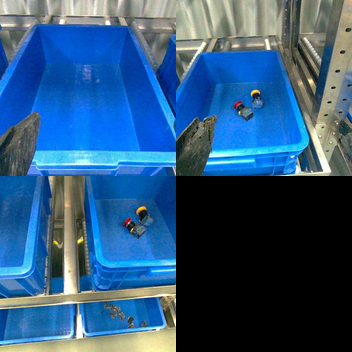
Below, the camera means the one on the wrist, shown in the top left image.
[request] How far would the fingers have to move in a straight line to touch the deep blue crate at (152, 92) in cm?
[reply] 29.9
